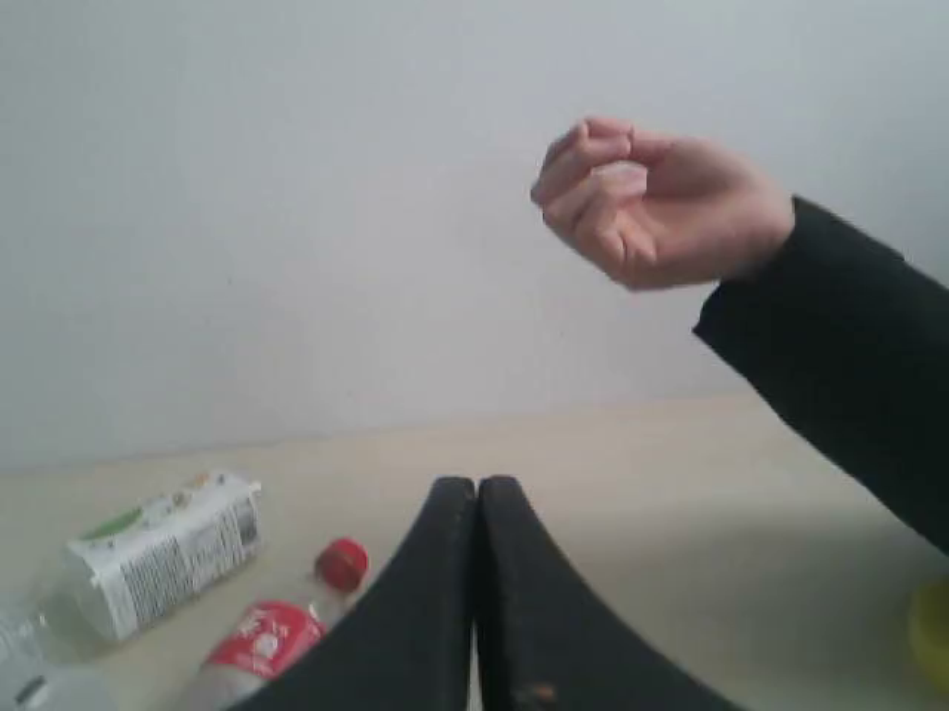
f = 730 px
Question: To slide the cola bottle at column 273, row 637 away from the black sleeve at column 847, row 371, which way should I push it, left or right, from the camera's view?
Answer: Left.

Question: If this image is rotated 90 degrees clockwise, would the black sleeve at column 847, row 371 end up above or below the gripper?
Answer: Below.

